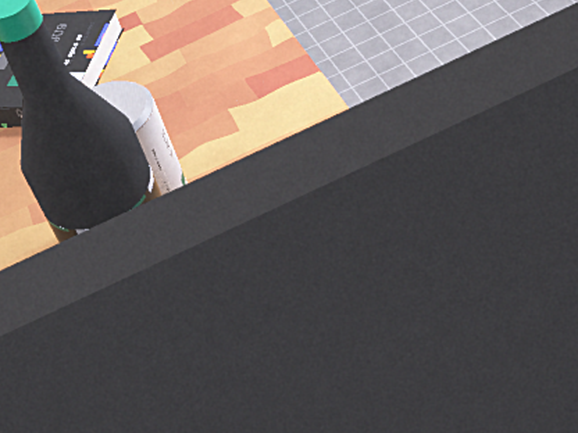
So is point x=163, y=219 further from the camera than 20 centimetres, would you say? (yes/no) -> yes
How far into the scene is point x=450, y=325, counting from the camera? Say it as you would aloud. -> thirty-three centimetres
I'd like the distance from the camera to point x=47, y=18. Say it as you would aloud. -> one hundred twenty centimetres
please estimate depth for point x=175, y=111
Say it as you would aloud. -> one hundred nine centimetres
Could you estimate how far point x=34, y=79 is from the camera? Say it as you would aloud. -> seventy-three centimetres
What is the distance between the camera and point x=436, y=121? Say it as you would aloud. -> twenty-nine centimetres
